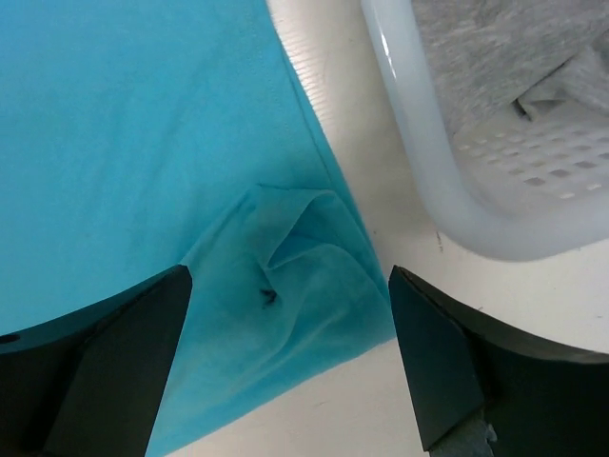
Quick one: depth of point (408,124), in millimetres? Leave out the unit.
117
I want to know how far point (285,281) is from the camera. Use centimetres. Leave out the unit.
23.0
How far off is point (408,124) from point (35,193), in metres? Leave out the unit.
0.211
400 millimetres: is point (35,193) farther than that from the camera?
nope
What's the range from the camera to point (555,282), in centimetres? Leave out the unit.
24.5
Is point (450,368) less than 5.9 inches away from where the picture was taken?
yep
